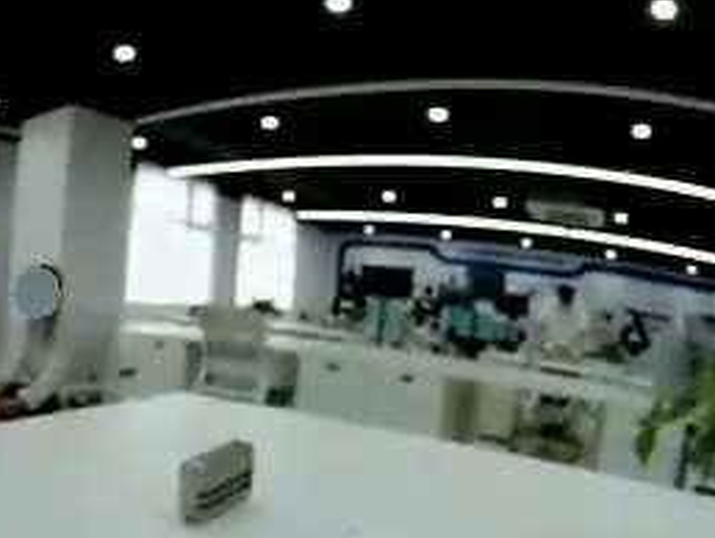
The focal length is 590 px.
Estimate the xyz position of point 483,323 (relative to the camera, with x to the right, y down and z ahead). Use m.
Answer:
(1.199, 0.467, 5.478)

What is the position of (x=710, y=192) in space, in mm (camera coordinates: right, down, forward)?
(3035, -859, 4377)

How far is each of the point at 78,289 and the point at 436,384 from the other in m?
2.687

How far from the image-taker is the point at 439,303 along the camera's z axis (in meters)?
5.596

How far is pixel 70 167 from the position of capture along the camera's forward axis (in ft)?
12.508

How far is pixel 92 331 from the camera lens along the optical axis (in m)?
2.515

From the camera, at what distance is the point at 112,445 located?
2.669 feet

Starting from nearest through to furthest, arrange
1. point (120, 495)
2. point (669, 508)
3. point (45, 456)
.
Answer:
point (120, 495)
point (45, 456)
point (669, 508)

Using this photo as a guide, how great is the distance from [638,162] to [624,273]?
113.5 centimetres

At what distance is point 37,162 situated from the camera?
390.3cm

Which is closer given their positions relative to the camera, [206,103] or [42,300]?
[42,300]

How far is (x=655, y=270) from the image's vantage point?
5128mm

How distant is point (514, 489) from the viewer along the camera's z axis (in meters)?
0.827

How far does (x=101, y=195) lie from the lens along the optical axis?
4105mm

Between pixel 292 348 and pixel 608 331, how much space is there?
10.989 ft

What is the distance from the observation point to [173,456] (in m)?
0.800

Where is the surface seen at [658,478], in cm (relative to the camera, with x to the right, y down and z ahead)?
(139.0, 81.4, 226.8)

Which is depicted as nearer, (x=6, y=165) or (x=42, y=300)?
(x=42, y=300)

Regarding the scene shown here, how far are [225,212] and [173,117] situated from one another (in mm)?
1127

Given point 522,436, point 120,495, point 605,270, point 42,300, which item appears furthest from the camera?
point 605,270

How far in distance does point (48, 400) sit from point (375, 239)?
417.2cm

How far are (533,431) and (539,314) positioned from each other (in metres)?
1.352

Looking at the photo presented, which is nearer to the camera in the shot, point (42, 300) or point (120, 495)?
point (120, 495)
